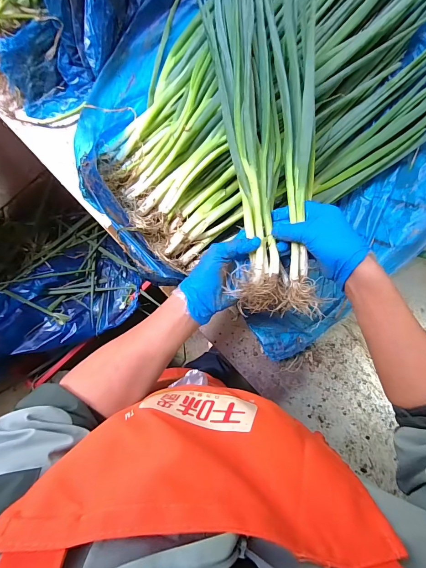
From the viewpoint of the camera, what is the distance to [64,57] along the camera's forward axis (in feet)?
1.624

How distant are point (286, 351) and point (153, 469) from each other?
345 millimetres

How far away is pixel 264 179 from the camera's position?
42.2 centimetres

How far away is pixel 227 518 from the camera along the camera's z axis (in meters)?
0.174

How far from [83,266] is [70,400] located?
2.574 ft

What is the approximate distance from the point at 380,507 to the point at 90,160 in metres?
0.496

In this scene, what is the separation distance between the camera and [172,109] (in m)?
0.491

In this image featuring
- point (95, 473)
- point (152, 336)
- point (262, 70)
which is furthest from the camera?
point (262, 70)

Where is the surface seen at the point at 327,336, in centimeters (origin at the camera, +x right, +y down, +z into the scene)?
(19.8, 8.9, 52.2)

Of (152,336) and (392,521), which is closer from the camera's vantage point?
(392,521)

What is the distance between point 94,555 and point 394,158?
24.70 inches

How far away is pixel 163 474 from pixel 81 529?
4.8cm

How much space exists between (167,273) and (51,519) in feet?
1.002

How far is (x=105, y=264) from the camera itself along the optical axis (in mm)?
1039

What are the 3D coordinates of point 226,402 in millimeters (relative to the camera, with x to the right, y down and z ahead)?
(13, 107, 283)

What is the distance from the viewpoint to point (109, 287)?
1.040 m

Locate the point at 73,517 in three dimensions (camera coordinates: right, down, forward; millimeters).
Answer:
(-75, 126, 174)

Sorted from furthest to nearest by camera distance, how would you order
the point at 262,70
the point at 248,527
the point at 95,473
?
the point at 262,70 > the point at 95,473 > the point at 248,527

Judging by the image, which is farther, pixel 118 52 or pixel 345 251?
pixel 118 52

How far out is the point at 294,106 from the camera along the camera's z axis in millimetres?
427

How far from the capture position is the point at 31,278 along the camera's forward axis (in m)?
0.945

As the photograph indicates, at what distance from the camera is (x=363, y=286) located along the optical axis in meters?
0.332

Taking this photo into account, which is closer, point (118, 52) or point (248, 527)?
point (248, 527)
